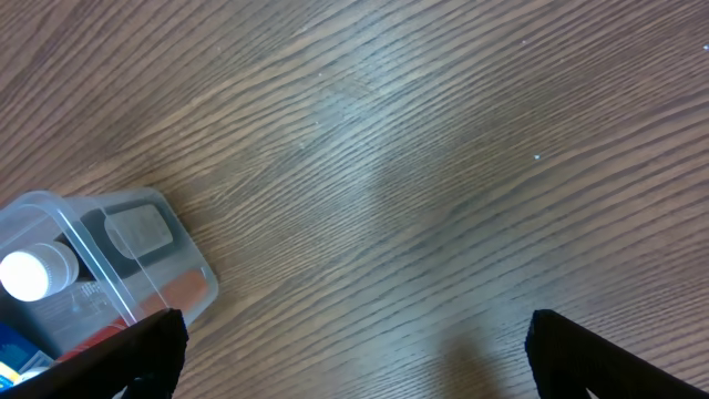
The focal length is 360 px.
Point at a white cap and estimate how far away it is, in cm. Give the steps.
Position in the image: (38, 267)
Edge pixels: (29, 246), (48, 295)
Apparent span = sqrt((48 - 29)**2 + (295 - 246)**2) = 53 px
Physical span ~ 2.9 cm
Depth = focal length * physical span / apparent span = 360 * 2.9 / 53 = 19.7 cm
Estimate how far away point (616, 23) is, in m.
0.228
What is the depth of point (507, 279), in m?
0.271
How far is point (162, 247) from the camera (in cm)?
27.3
